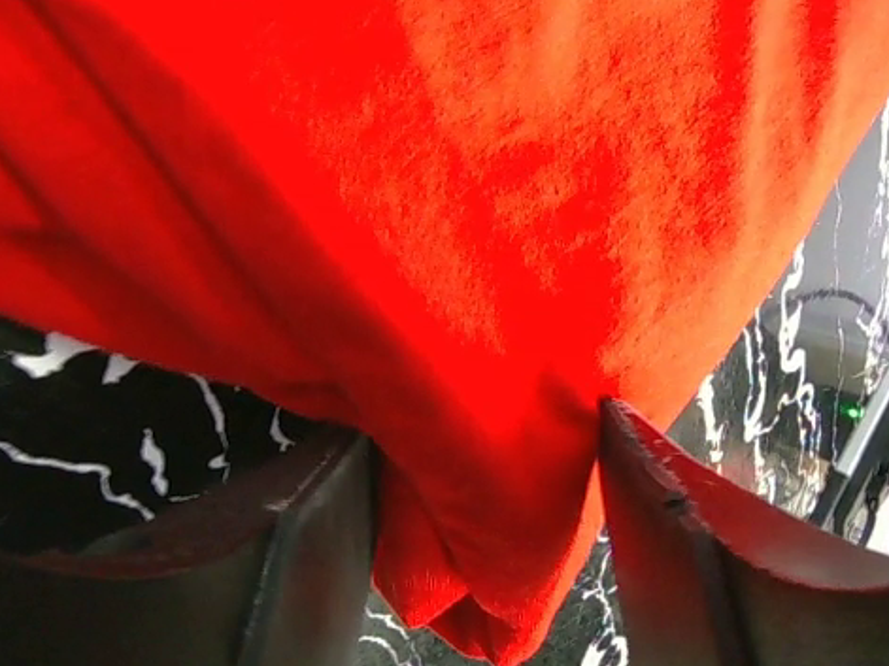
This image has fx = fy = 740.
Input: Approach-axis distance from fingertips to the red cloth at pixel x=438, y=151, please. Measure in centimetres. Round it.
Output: ~1 cm
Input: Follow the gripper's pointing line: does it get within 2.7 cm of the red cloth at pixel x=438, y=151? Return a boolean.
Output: false
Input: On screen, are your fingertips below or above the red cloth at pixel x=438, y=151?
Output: below
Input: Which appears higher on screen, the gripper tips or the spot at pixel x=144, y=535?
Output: the gripper tips
